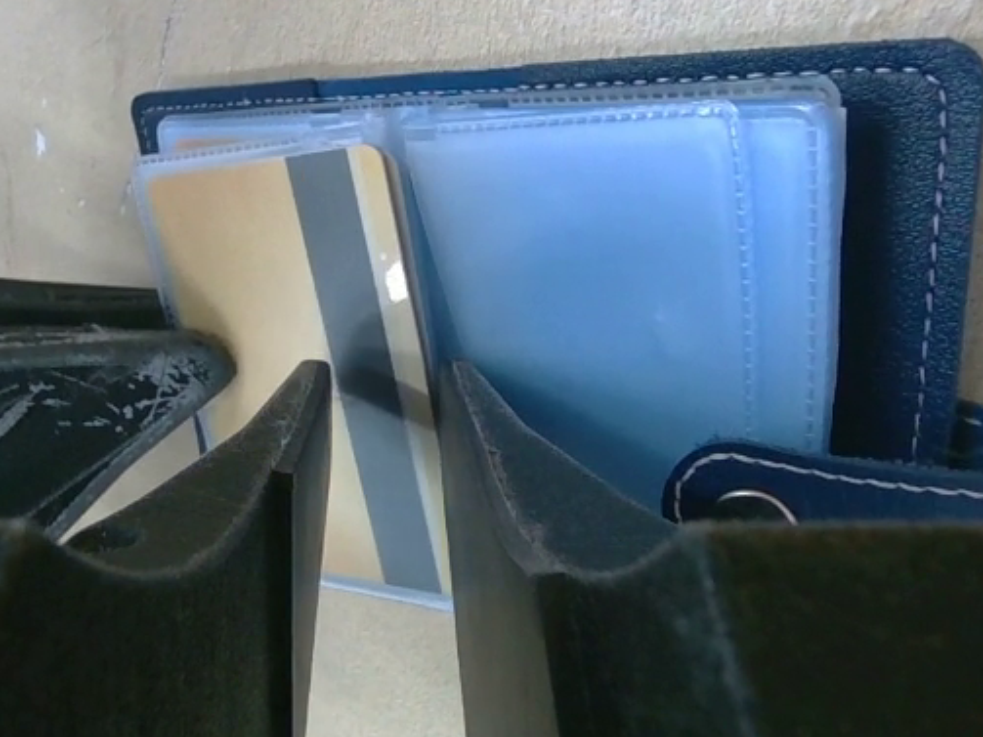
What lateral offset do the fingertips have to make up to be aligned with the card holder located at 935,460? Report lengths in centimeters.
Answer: My estimate is 6.5 centimeters to the right.
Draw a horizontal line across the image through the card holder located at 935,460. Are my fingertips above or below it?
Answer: In the image, the fingertips are above the card holder located at 935,460.
